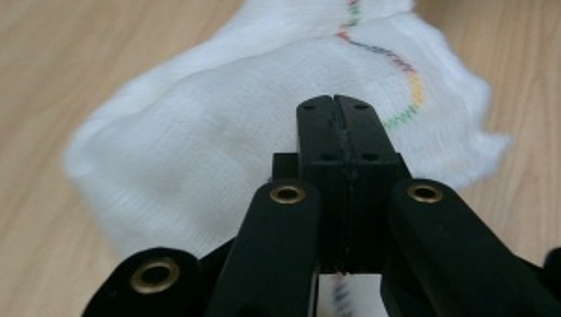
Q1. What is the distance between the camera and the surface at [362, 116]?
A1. 10.3 cm

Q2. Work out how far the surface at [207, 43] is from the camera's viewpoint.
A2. 18.4 cm

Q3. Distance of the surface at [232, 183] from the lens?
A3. 13.6 cm

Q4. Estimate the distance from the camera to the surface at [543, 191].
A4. 16.1 cm

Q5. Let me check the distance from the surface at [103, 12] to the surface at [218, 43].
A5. 10.3 cm

